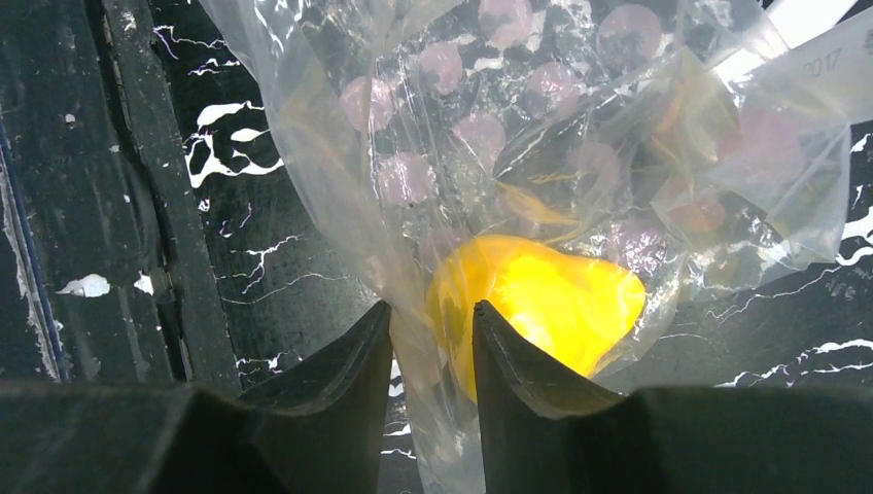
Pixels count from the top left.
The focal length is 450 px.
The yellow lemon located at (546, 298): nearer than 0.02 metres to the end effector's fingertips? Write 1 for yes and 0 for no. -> 0
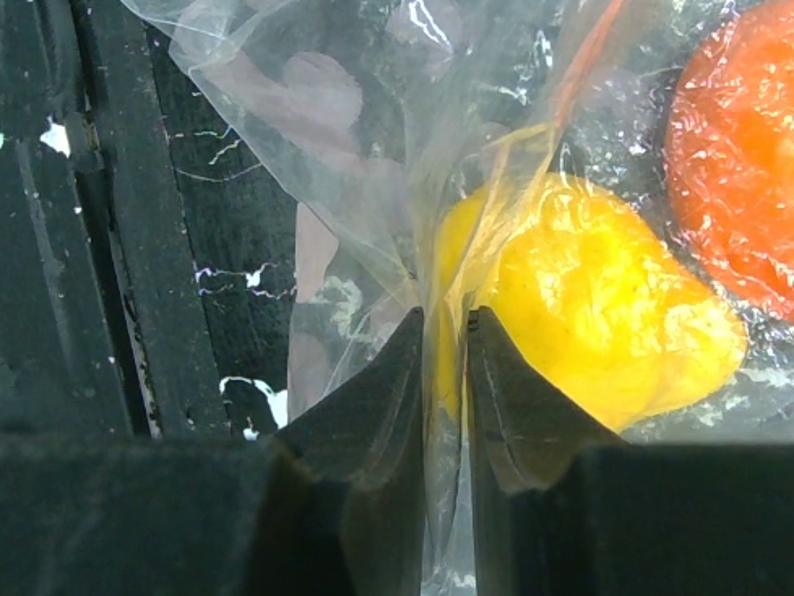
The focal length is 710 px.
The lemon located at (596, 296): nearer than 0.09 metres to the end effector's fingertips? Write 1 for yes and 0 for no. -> 1
